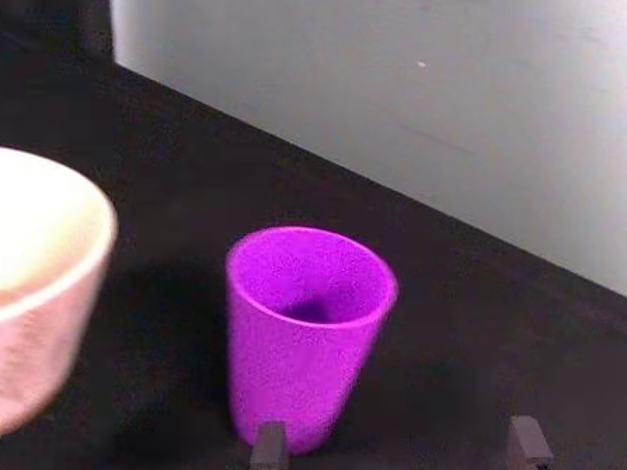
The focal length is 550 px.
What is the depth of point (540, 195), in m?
0.731
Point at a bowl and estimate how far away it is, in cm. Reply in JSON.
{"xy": [13, 232], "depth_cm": 25.9}
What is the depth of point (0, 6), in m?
0.813
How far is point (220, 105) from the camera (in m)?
0.935
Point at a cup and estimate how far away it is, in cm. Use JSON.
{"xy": [312, 296], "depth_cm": 25.4}
